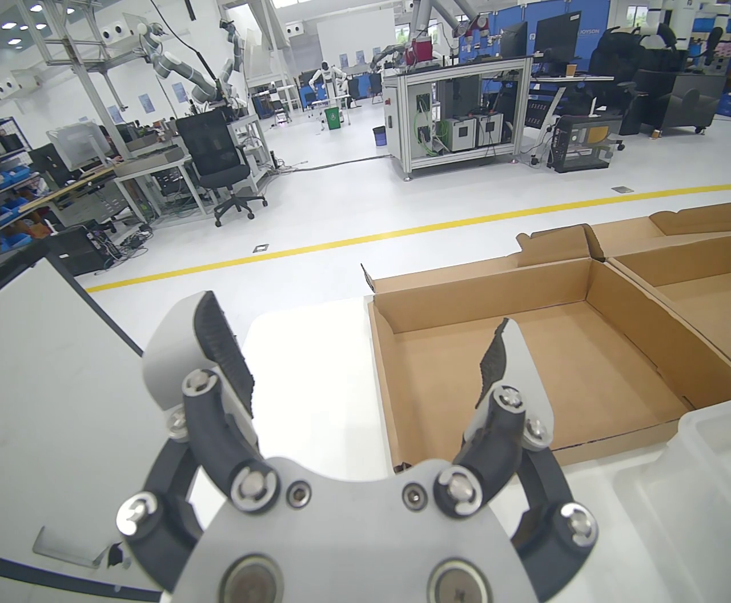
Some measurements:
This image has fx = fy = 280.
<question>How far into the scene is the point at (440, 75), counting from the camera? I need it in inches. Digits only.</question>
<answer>93.3</answer>
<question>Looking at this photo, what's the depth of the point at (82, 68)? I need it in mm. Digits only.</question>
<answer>2646</answer>
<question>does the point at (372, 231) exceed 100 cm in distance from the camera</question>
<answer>yes</answer>
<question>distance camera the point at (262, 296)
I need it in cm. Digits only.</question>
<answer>177.4</answer>
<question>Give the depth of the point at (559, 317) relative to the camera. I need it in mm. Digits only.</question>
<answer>373</answer>
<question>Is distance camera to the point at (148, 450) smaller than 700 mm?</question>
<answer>yes</answer>
